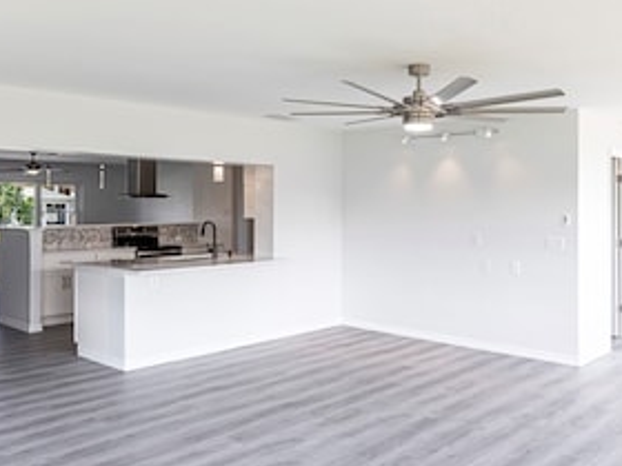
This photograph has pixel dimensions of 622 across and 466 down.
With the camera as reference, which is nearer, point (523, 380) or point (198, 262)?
point (523, 380)

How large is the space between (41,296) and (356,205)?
13.3ft

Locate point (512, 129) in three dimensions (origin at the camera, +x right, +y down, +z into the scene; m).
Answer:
(1.99, -1.05, 6.61)

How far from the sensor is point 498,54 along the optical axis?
400cm

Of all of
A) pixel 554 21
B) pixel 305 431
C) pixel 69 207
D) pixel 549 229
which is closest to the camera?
pixel 554 21

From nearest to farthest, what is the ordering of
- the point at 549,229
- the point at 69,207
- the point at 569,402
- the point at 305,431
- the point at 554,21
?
the point at 554,21
the point at 305,431
the point at 569,402
the point at 549,229
the point at 69,207

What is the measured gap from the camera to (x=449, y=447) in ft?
13.8

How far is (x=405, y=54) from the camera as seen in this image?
394 cm

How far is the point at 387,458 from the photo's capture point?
4.00 meters

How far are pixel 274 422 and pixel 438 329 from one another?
3193 mm

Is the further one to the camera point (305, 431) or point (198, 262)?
point (198, 262)

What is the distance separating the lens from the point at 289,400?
5067 mm

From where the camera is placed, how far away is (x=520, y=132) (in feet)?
21.5

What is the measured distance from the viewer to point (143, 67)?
425 centimetres

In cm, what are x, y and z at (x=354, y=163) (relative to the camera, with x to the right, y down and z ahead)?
(50, -87, 793)

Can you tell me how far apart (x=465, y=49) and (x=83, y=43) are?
224 centimetres

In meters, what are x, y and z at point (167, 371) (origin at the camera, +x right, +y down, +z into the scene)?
(-1.31, 1.24, 5.82)

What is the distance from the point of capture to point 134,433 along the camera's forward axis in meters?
4.27

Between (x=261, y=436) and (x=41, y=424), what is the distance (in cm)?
153

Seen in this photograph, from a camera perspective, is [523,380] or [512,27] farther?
[523,380]

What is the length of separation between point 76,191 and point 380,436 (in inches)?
392

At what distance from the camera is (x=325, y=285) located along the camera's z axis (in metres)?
7.93

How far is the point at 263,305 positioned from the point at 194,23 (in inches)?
170
